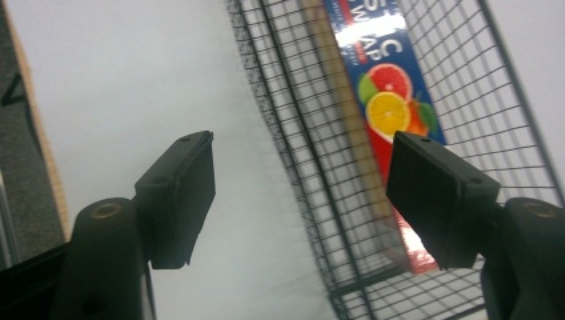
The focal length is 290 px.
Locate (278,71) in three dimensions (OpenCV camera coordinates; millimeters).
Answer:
(-3, -77, 251)

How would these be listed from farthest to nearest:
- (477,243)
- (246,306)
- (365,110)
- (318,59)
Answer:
(318,59) > (246,306) > (365,110) > (477,243)

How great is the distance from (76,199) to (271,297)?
0.18m

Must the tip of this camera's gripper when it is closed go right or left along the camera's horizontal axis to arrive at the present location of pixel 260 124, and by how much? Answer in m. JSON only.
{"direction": "left", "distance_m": 0.024}

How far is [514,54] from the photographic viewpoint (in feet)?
0.86

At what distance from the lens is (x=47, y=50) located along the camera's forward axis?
0.25 meters

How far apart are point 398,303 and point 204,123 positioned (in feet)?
0.72

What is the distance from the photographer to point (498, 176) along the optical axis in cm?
25.1

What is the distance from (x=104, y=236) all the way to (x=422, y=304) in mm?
254

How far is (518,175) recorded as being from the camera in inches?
9.92

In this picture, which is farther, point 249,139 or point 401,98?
point 249,139

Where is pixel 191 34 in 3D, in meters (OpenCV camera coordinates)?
(-0.080, -0.111, 0.253)

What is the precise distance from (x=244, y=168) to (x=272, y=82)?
7.8 centimetres

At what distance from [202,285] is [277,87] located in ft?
0.58

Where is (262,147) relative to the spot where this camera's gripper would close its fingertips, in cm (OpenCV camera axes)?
(-2.1, -0.6, 13.8)

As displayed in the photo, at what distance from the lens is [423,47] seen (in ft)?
0.85

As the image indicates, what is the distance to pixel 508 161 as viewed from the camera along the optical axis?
25.2cm

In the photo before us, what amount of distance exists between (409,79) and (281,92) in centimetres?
10.2

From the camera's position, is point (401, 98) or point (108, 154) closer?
point (401, 98)

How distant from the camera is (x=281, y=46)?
253 millimetres

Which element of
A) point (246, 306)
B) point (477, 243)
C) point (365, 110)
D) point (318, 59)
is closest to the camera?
point (477, 243)

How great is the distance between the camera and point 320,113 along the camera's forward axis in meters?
0.25

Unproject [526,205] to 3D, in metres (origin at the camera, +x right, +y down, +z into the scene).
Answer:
(0.059, 0.011, 0.069)

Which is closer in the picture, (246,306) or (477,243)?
(477,243)

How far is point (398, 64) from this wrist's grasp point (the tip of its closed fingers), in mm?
131

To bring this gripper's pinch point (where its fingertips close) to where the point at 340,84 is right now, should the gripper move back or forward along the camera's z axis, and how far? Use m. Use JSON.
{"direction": "forward", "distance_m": 0.113}

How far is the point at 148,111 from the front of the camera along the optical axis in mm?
245
